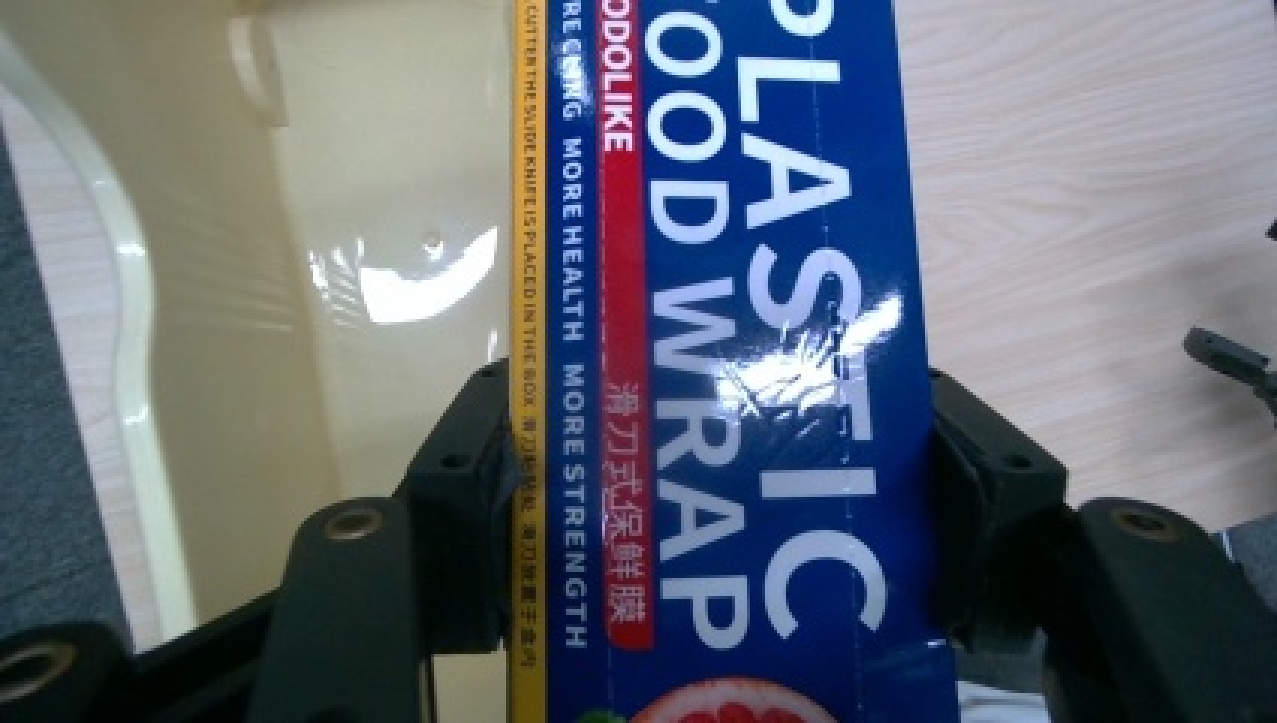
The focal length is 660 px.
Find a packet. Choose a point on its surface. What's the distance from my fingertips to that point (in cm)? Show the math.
Where the fingertips would meet: pixel (694, 405), depth ≈ 11.4 cm
Packet: pixel (721, 390), depth ≈ 8.5 cm
Forward = object depth - fingertip depth = 8.5 - 11.4 = -2.9 cm
Right of the fingertips ≈ 0.1 cm
Down from the fingertips ≈ -0.4 cm
Total distance = sqrt(forward^2 + right^2 + down^2) = sqrt((-2.9)^2 + 0.1^2 + (-0.4)^2) = 2.9 cm
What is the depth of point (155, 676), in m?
0.060
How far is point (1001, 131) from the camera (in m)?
0.427
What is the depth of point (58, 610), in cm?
91.9
